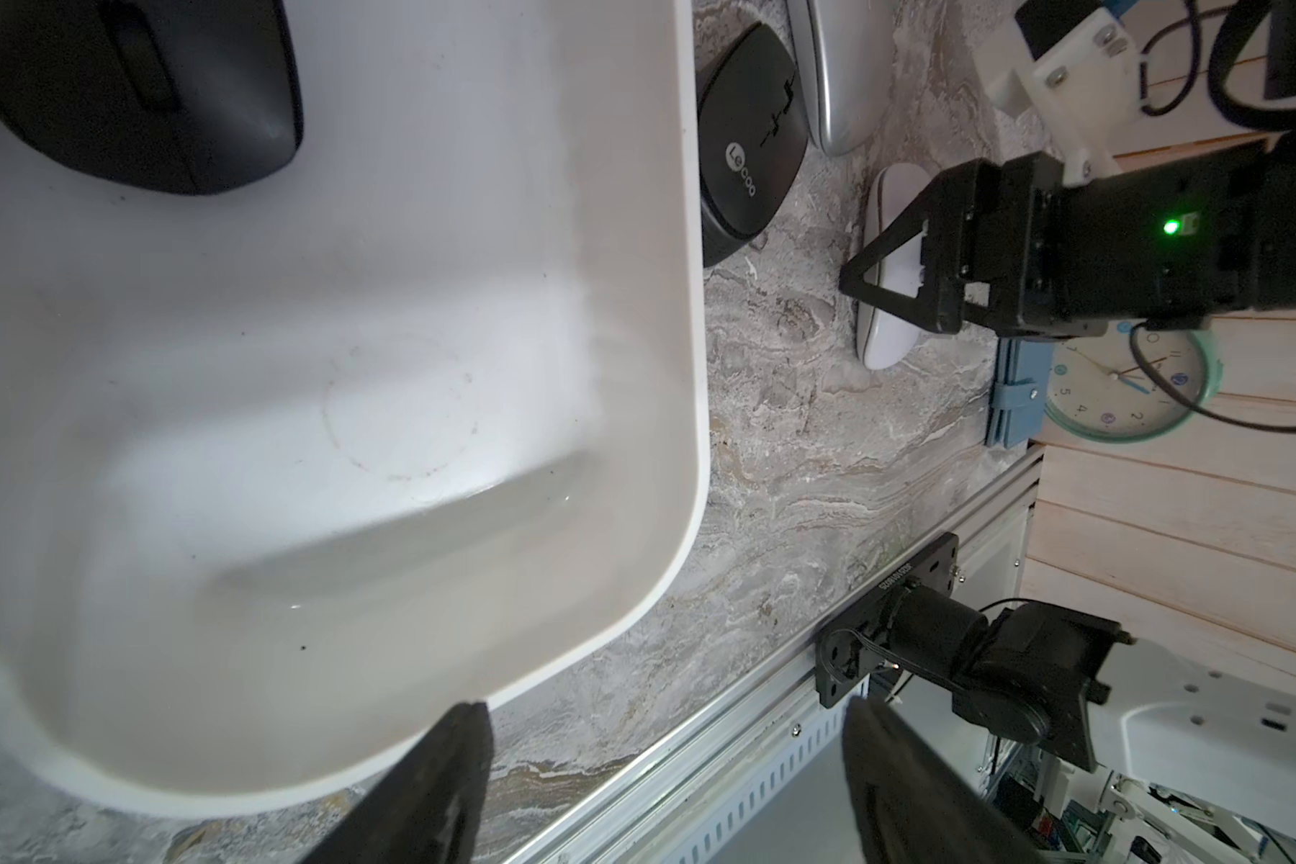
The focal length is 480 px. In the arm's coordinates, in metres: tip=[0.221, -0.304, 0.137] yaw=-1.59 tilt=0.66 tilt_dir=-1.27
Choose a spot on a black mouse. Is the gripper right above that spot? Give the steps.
Black mouse: pixel (148, 91)
Spot straight below the gripper: (484, 512)
Gap right in the image ≈ -0.063 m
Gap up in the image ≈ 0.115 m
Image right, in the arm's axes = (cos(yaw), sin(yaw)) = (cos(-1.59), sin(-1.59)) = (-0.019, -1.000)
Image up, in the arm's axes = (-sin(yaw), cos(yaw)) = (1.000, -0.019)
Move = gap right × image right + gap up × image up = -0.063 × (-0.019, -1.000) + 0.115 × (1.000, -0.019) = (0.116, 0.061) m
Goal = tip + move = (0.221, -0.304) + (0.116, 0.061) = (0.337, -0.243) m
Distance to move = √(0.116² + 0.061²) = 0.131 m
Lined up (within 0.02 m)? 0.131 ≥ 0.02, so no
